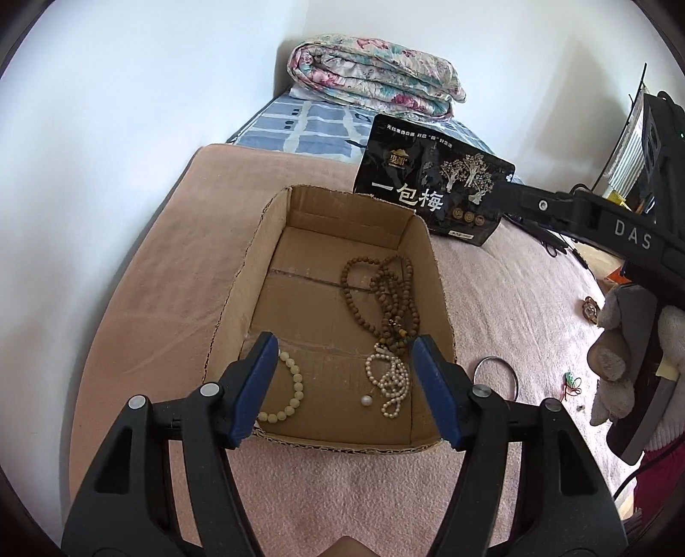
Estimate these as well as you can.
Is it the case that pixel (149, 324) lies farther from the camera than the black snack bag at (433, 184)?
no

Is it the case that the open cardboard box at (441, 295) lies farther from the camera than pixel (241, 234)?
no

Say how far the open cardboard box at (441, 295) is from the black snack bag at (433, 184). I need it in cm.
Looks like 19.7 cm.

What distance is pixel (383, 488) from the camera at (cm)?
Close to 16.0 cm.

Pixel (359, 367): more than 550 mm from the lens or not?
no

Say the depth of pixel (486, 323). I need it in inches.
11.7 in.

